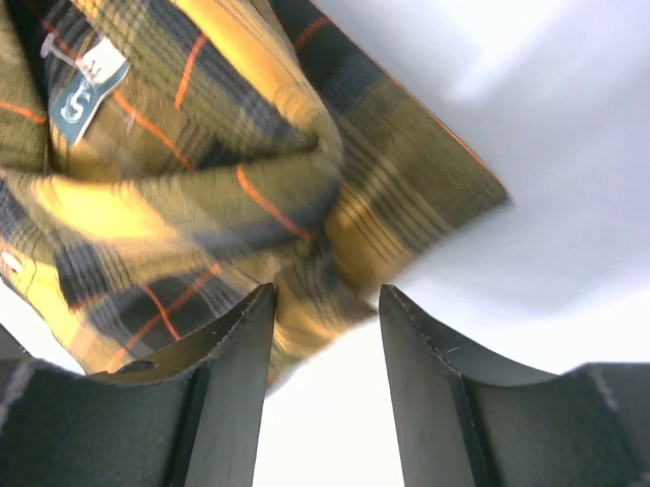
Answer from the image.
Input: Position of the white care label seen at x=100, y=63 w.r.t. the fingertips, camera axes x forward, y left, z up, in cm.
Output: (0.6, 8.8, 8.5)
